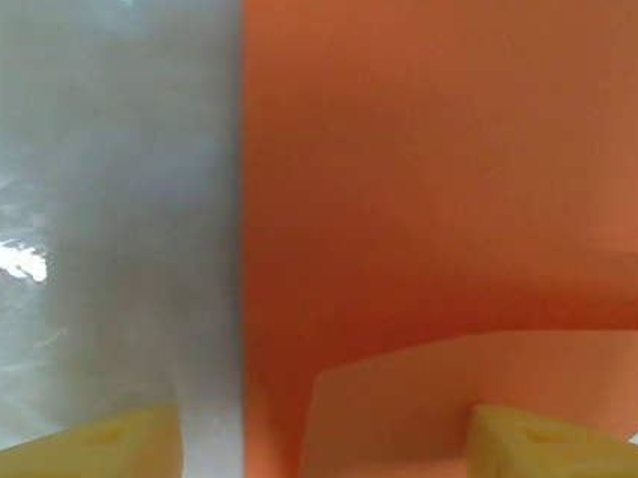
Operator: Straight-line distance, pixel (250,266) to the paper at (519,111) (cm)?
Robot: 4.8
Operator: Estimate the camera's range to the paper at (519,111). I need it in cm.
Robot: 8.9
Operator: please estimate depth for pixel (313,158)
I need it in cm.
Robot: 8.7
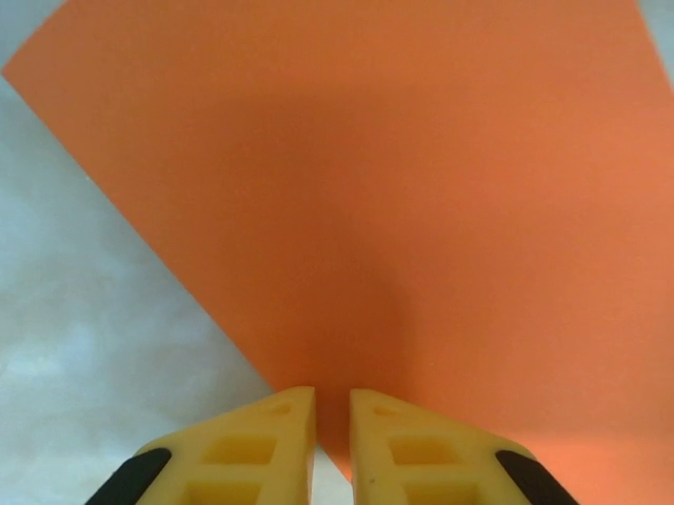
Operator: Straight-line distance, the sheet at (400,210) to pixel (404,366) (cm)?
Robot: 3.4
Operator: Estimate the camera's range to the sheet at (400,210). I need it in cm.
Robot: 8.1
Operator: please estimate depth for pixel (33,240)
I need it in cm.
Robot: 8.5
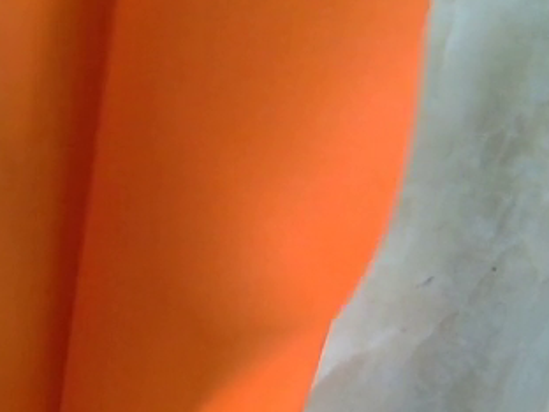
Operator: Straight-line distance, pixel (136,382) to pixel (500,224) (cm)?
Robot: 10.9
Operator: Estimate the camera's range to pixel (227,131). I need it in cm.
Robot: 8.3
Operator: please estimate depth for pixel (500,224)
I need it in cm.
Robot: 16.6
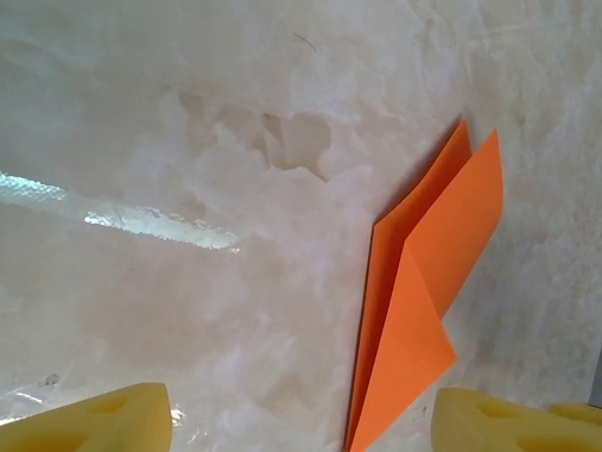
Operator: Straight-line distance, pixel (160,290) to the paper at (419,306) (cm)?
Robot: 16.4
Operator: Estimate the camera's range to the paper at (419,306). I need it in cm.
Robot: 27.6
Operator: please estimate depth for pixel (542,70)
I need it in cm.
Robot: 35.5
